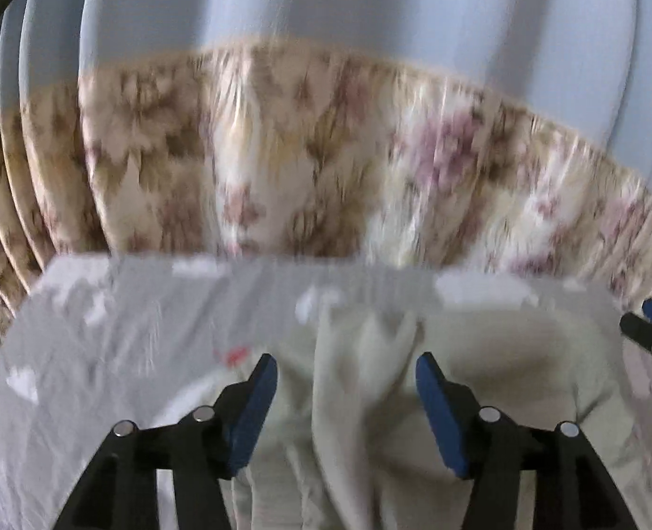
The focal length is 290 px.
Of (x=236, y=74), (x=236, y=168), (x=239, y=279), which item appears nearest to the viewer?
(x=236, y=74)

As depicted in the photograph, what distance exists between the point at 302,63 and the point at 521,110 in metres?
0.351

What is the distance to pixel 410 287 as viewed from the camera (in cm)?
33.8

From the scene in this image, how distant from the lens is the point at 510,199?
0.438 meters

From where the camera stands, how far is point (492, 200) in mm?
460

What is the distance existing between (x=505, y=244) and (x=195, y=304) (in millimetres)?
527

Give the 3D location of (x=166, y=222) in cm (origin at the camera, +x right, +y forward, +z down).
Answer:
(-25.1, 40.5, -6.8)

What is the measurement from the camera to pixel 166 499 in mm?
135

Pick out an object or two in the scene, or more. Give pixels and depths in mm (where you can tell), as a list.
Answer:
- pale blue wall [344,7]
- light sheet [107,348]: 223 mm
- pale grey-green garment [363,395]
- flowered curtain [344,159]: 396 mm

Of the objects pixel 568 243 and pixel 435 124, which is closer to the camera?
pixel 435 124

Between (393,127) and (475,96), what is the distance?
0.124 metres

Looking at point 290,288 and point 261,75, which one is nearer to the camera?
point 261,75

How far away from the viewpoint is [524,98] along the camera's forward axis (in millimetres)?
320

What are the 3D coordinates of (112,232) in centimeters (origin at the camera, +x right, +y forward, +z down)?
(-30.4, 32.9, -5.0)

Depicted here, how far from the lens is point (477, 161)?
350 millimetres

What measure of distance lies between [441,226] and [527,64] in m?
0.308

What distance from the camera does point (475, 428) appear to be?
2.57 inches

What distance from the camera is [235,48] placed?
0.690 ft
